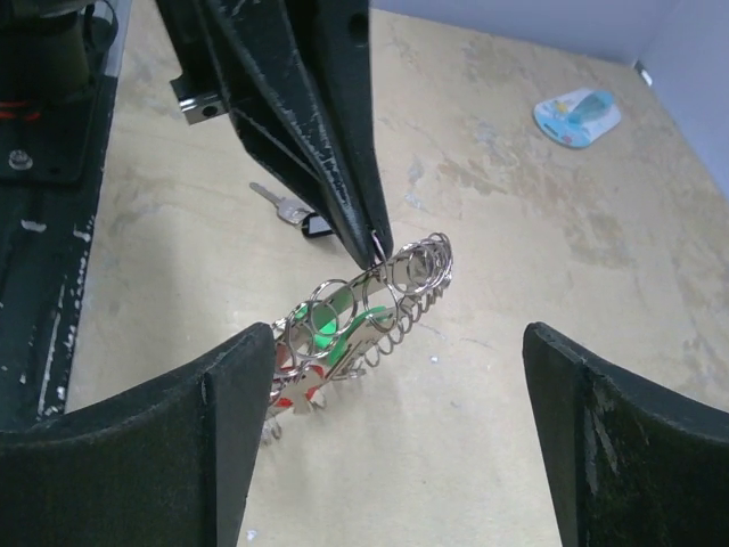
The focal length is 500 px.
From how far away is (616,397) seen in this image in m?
0.085

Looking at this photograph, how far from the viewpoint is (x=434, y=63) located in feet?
1.933

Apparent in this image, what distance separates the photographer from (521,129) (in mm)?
559

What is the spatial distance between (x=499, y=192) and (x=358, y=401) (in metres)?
0.269

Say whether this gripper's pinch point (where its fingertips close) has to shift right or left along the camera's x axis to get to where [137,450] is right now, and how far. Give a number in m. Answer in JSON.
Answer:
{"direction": "left", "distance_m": 0.044}

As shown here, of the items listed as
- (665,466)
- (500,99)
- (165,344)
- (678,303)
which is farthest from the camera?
(500,99)

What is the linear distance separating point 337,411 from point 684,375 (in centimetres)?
31.4

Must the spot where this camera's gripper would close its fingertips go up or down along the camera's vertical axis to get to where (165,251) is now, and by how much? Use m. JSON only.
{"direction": "up", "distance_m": 0.033}

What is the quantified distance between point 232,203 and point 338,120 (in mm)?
247

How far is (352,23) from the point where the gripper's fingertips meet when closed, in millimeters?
97

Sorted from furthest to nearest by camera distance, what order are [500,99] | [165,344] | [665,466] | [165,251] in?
1. [500,99]
2. [165,251]
3. [165,344]
4. [665,466]

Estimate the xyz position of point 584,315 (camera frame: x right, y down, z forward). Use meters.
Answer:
(0.196, 0.037, 0.424)

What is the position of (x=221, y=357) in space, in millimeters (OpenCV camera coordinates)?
(-32, 19, 113)

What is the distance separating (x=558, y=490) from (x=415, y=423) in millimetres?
220

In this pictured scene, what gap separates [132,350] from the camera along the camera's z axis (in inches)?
12.26

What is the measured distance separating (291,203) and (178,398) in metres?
0.328

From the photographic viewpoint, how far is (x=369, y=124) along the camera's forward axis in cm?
17.0

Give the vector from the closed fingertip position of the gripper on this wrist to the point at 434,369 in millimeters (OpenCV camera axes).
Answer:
(40, 52, 206)

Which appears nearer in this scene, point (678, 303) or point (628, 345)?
point (628, 345)

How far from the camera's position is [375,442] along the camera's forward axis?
315 millimetres

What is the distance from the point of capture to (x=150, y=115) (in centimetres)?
42.4

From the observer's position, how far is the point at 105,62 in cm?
43.9

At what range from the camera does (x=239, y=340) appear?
12.7 cm

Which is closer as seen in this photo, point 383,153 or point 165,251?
point 165,251

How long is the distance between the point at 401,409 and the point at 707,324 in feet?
1.121

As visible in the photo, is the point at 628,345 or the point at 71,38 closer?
the point at 71,38

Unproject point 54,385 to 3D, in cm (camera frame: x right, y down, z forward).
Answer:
(-17.2, 6.3, 28.7)
